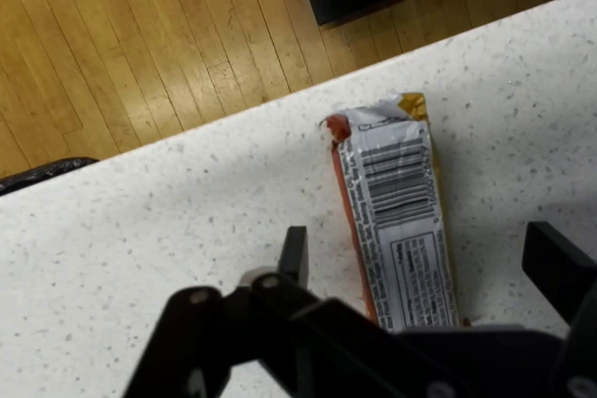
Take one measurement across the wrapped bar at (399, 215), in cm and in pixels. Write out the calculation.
True size ≈ 3.7 cm
Edges: (350, 226), (442, 207)
Size in the image = √((442 − 350)² + (226 − 207)²) = 94 px
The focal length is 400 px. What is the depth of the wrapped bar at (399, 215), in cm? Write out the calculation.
Depth = focal length × true size / size in the image = 400 × 3.7 / 94 = 15.7 cm
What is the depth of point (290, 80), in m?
0.989
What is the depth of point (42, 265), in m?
0.187
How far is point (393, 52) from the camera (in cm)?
97.8
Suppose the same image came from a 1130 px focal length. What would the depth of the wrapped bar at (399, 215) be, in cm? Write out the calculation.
Depth = focal length × true size / size in the image = 1130 × 3.7 / 94 = 44.5 cm
